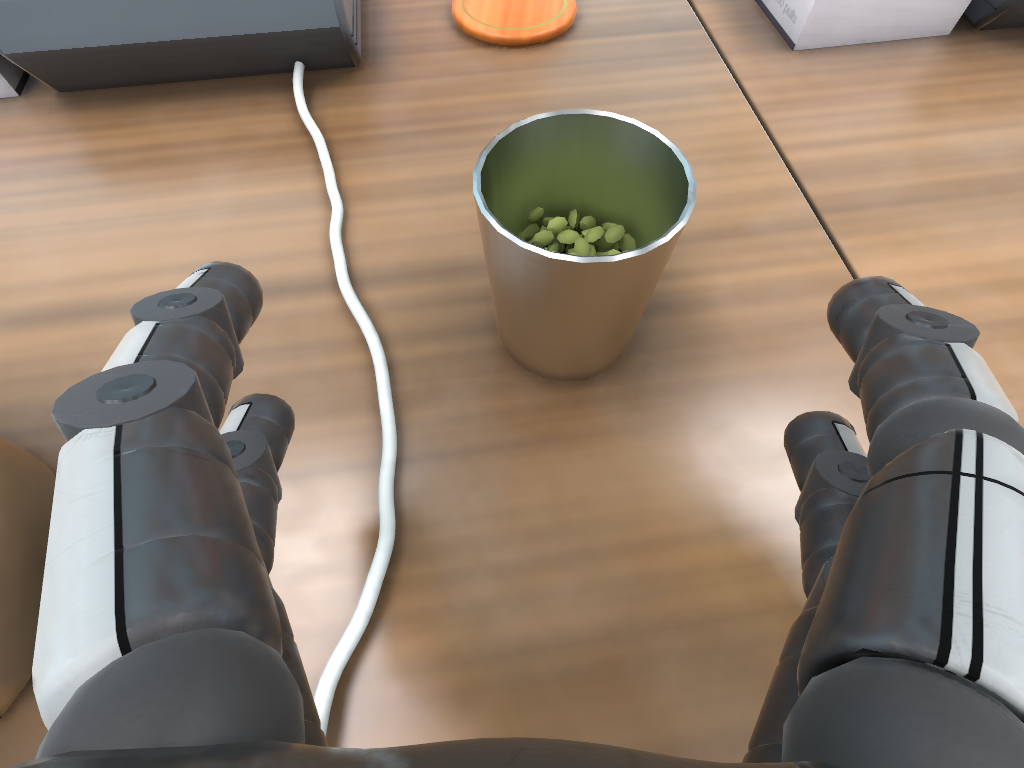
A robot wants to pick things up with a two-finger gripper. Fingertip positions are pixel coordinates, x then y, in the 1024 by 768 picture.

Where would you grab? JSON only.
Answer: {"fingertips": [[461, 277], [679, 304]]}

